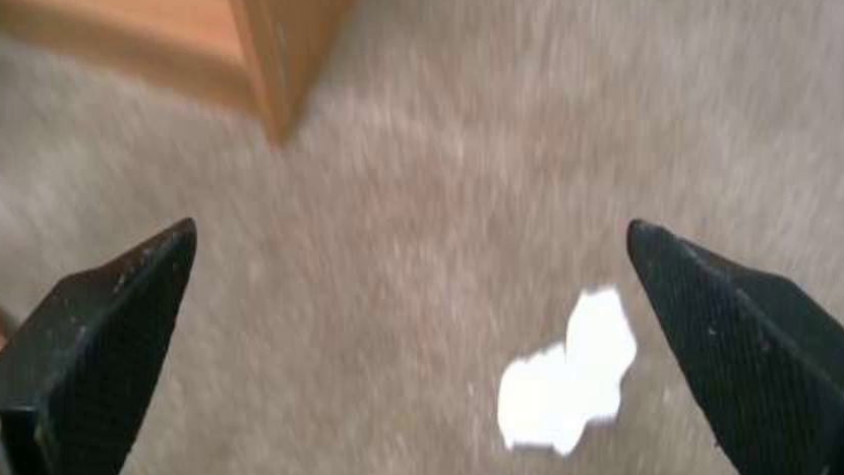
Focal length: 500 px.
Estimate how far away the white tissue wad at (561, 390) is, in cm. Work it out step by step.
True size ≈ 10.9 cm
Edge pixels: (505, 446), (629, 324)
Apparent size = √((629 − 505)² + (446 − 324)²) = 174 px
Distance = focal length × true size ÷ apparent size = 500 × 10.9 ÷ 174 = 31.3 cm
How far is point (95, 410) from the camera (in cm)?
7.8
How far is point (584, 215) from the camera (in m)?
0.377
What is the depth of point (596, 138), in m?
0.408
